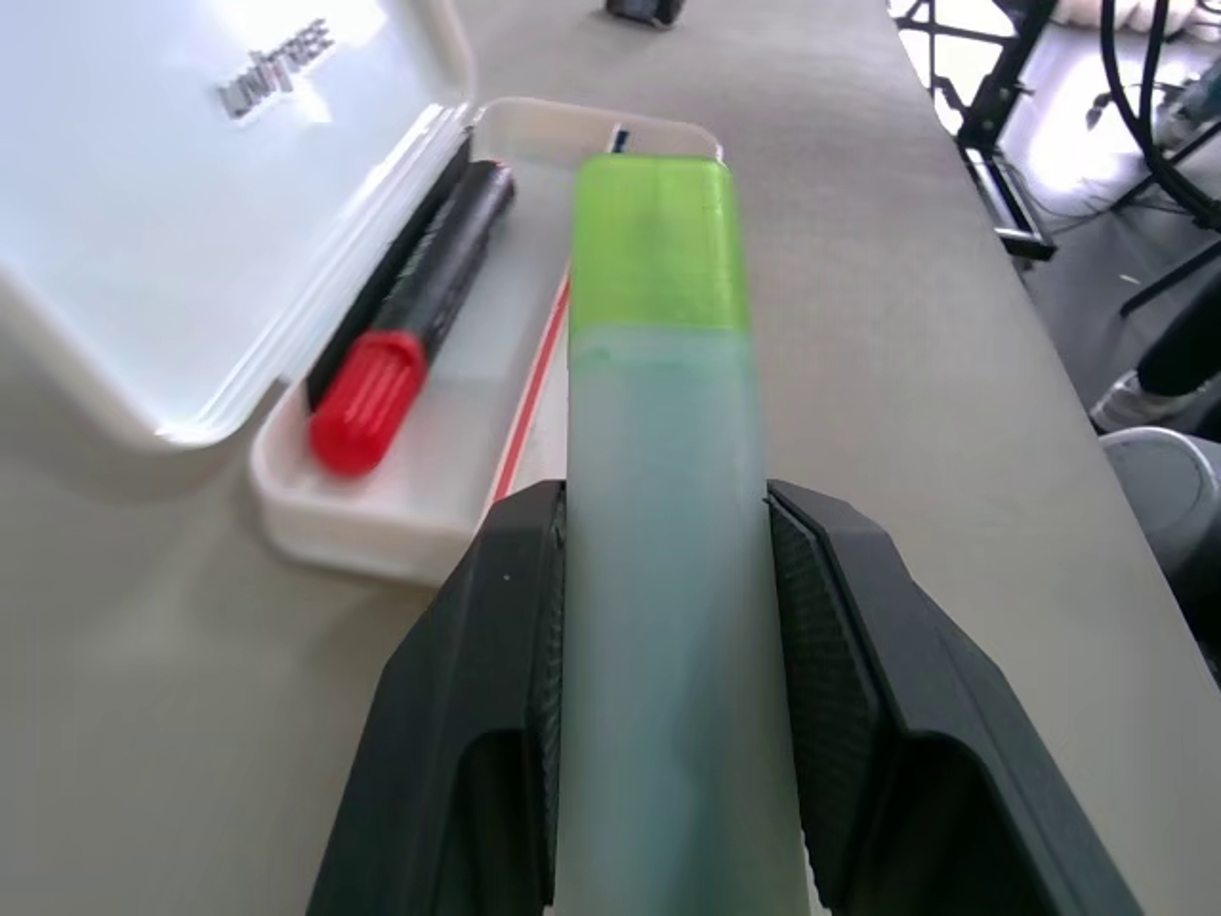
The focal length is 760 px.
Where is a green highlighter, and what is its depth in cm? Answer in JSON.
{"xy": [676, 752], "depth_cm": 7.5}
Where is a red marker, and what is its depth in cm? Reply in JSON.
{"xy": [363, 411], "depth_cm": 16.1}
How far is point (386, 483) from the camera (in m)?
0.166
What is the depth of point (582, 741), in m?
0.076
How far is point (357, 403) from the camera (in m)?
0.162
